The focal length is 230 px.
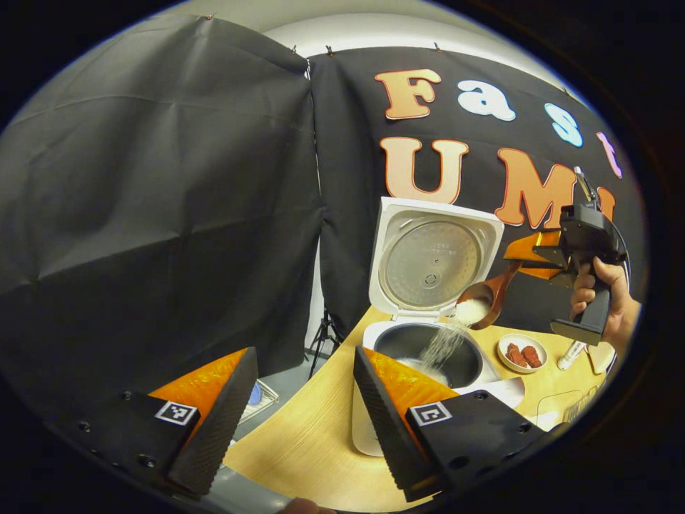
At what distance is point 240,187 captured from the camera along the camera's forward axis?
0.560 metres

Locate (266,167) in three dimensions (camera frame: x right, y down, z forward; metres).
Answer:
(-0.232, -0.328, 0.648)

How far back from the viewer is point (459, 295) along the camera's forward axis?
0.420 m

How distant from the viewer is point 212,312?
52.4 cm

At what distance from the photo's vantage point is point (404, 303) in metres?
0.439

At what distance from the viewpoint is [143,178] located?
291 millimetres

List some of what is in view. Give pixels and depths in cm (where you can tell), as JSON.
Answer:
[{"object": "pale wooden bench", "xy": [305, 442]}, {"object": "white rice cooker", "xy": [429, 353], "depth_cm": 42.7}, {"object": "tilted brown wooden spoon", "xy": [483, 296]}]

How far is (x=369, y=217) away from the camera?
0.957 meters

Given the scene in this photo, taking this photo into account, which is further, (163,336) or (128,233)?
(163,336)

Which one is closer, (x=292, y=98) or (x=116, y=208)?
(x=116, y=208)

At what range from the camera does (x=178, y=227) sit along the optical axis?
39.3 centimetres

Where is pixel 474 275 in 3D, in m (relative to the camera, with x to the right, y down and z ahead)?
(0.258, 0.039, 0.390)

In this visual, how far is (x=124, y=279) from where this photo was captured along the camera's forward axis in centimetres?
28.3

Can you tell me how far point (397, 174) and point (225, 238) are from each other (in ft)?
2.194

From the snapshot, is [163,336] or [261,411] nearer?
[163,336]

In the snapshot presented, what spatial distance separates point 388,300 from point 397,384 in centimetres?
34.1

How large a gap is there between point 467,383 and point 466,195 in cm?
67.4

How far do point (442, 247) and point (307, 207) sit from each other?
2.199ft
